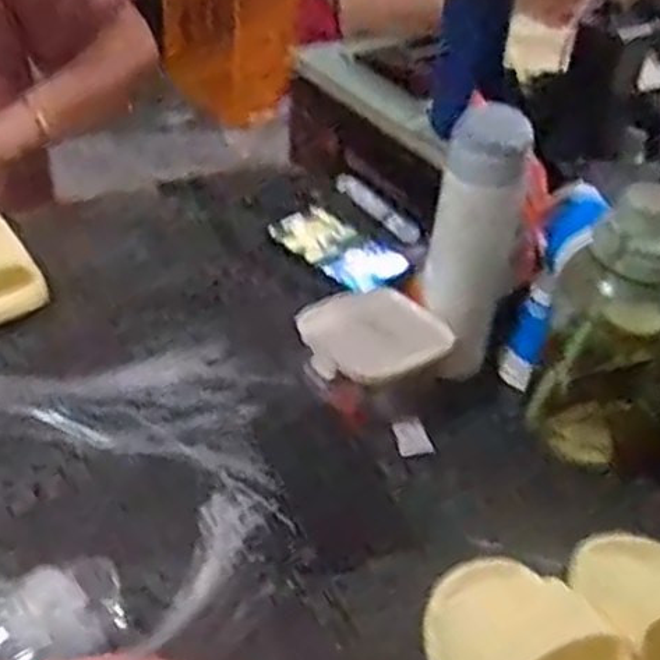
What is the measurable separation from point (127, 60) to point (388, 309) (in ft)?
1.75

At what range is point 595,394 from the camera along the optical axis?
769 mm

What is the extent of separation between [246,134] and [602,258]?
7.134ft

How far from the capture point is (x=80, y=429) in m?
0.76

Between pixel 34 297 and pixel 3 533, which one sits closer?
pixel 3 533

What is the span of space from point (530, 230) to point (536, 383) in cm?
13.1

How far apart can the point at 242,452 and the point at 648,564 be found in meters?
0.31

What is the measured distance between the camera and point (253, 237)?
3.384 feet

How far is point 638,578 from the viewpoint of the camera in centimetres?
65.6

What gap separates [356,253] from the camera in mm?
996

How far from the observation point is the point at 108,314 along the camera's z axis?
2.971ft

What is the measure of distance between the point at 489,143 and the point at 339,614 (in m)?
0.38

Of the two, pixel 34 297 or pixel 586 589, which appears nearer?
pixel 586 589

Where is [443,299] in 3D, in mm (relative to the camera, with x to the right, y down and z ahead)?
(100, -25, 868)

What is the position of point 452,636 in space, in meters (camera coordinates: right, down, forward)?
(0.077, 0.194, 0.587)

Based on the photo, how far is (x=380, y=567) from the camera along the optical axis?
0.65m

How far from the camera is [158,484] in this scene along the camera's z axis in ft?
2.33

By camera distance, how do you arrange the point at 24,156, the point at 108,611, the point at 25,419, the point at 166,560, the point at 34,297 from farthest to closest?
the point at 24,156
the point at 34,297
the point at 25,419
the point at 166,560
the point at 108,611

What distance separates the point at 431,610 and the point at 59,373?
0.40m

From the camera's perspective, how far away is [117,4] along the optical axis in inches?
44.45

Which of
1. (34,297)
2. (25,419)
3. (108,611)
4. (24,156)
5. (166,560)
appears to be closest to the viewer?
(108,611)

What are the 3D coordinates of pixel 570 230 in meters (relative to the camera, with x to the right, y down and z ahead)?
(0.194, -0.078, 0.809)

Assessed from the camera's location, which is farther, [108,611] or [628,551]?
[628,551]
